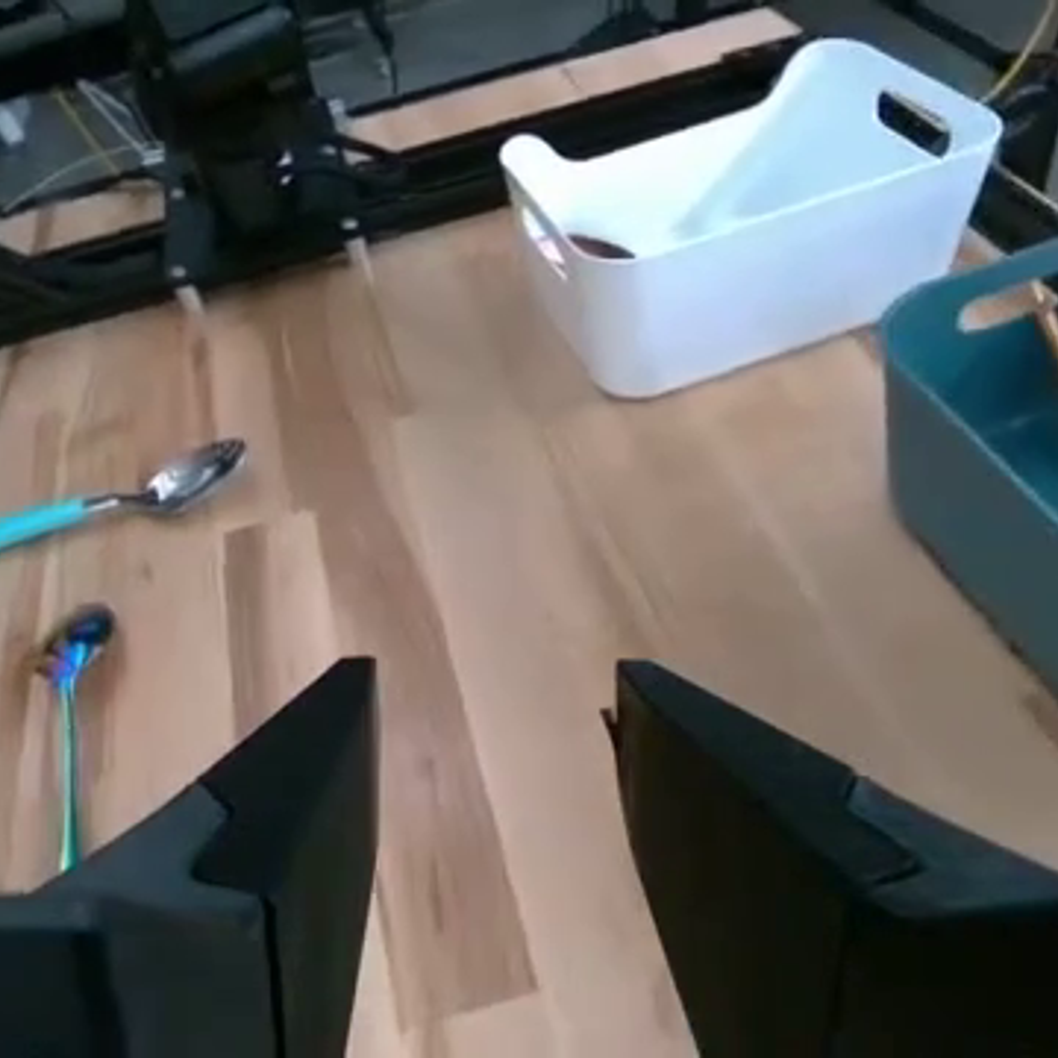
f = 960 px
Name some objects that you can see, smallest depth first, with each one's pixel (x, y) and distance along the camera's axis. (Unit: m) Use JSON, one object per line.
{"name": "white plastic bin", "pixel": [789, 221], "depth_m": 0.394}
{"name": "iridescent spoon", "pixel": [80, 639], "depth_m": 0.403}

